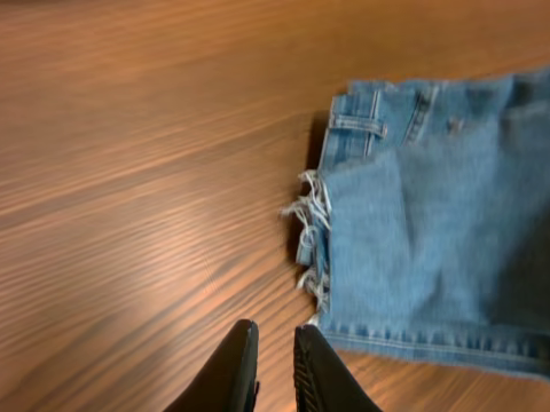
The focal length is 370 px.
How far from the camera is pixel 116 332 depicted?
10.15 inches

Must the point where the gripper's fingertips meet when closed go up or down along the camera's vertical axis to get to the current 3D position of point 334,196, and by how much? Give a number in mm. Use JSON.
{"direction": "up", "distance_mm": 42}

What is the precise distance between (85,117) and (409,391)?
0.358 meters

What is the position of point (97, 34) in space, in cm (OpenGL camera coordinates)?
(-14.9, 14.4, -31.2)

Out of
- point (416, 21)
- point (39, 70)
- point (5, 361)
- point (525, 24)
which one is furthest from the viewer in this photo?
point (525, 24)

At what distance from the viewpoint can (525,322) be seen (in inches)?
11.04

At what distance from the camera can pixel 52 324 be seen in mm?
245

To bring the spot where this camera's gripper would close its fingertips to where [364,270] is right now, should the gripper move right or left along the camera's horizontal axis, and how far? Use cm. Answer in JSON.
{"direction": "right", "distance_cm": 7.1}

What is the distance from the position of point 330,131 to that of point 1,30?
0.267 m

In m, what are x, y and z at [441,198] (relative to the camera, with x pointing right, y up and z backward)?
(0.131, 0.006, -0.291)

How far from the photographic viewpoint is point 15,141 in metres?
0.268

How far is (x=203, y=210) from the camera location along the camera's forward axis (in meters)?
0.304

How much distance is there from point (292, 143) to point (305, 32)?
13.7 cm

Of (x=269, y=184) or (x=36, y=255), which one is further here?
(x=269, y=184)

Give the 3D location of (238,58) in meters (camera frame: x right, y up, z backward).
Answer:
(-0.035, 0.142, -0.358)

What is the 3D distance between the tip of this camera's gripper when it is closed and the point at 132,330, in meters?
0.202

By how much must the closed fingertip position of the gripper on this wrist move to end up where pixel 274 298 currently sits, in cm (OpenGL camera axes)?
(0.0, -4.2, -21.0)

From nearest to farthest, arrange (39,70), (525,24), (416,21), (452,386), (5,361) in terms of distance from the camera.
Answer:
(5,361) → (39,70) → (452,386) → (416,21) → (525,24)

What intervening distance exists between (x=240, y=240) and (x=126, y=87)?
0.520ft

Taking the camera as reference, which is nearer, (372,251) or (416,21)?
(372,251)

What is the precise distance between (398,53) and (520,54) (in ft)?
0.796

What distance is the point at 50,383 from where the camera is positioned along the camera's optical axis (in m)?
0.236

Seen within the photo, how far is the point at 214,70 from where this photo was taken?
0.345m

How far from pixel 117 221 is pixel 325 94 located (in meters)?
0.238

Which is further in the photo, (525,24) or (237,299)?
(525,24)

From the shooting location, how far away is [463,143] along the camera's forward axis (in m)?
0.293

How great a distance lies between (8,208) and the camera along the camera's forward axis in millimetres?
254
